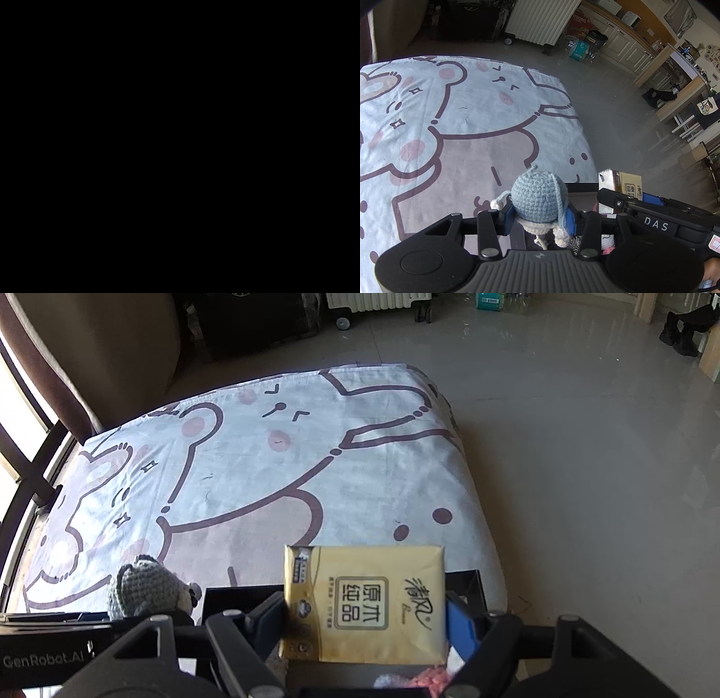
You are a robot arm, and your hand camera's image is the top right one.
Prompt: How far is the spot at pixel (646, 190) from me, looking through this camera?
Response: Around 73.7 cm.

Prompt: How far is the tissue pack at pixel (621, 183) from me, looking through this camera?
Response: Around 18.1 cm.

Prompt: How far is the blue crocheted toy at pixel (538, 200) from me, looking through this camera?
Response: Around 12.0 cm.

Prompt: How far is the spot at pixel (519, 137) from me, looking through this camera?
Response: Around 33.1 cm.

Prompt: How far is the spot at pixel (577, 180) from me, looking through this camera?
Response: Around 34.3 cm.

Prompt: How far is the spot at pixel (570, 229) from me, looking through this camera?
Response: Around 11.2 cm.

